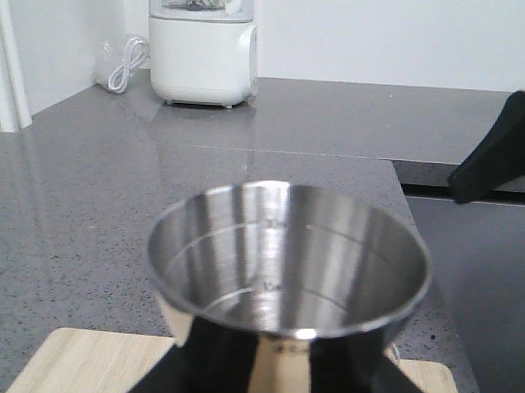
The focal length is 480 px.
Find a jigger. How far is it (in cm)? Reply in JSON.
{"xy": [286, 283], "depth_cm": 12.3}
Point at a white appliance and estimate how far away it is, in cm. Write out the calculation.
Pixel: (202, 39)
Edge pixels: (150, 53), (255, 53)
Size in pixels = 255 - 150 = 105 px
Actual size ≈ 18.7 cm
Distance from the camera = focal length · actual size / size in pixels = 480 · 18.7 / 105 = 85.5 cm
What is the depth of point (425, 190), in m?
0.758
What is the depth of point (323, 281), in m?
0.120
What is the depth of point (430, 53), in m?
1.163
